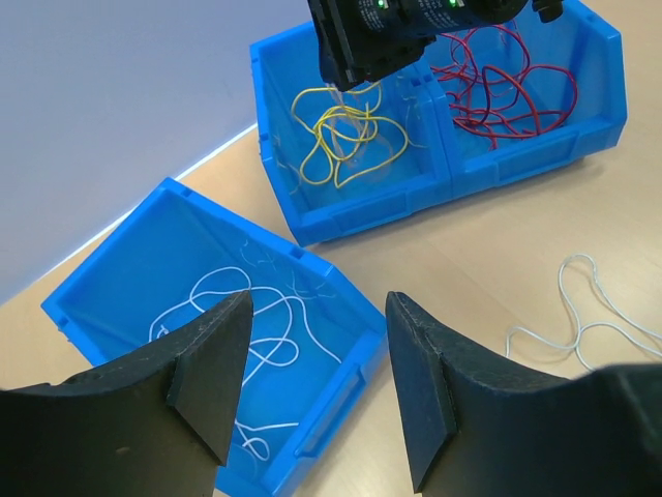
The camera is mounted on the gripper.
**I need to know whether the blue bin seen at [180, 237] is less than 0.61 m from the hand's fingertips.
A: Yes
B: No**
A: Yes

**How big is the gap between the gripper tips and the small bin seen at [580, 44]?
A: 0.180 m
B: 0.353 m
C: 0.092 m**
B: 0.353 m

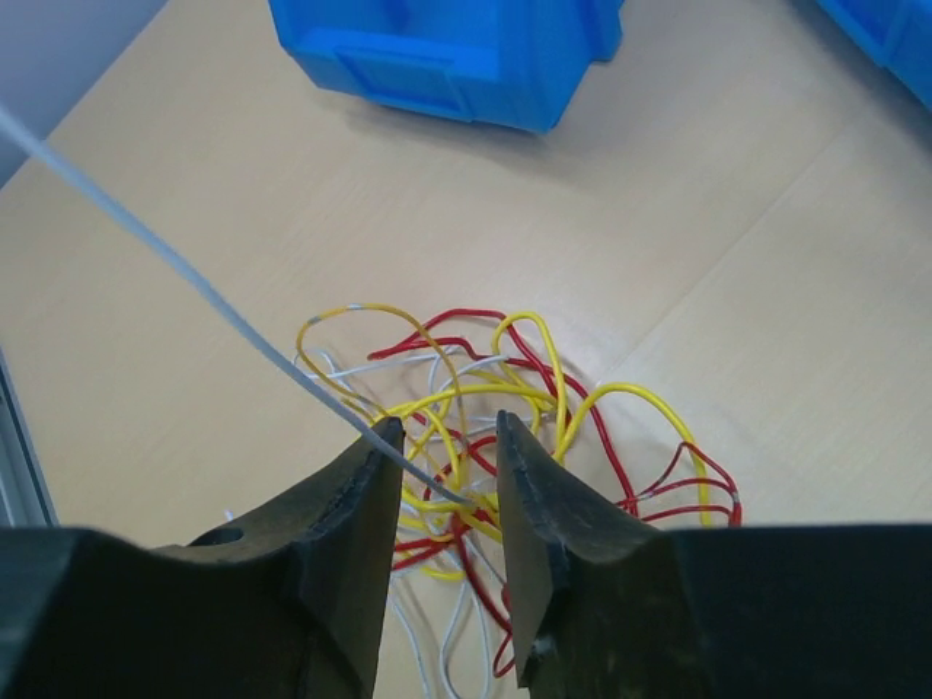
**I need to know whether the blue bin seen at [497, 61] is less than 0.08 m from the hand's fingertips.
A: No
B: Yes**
A: No

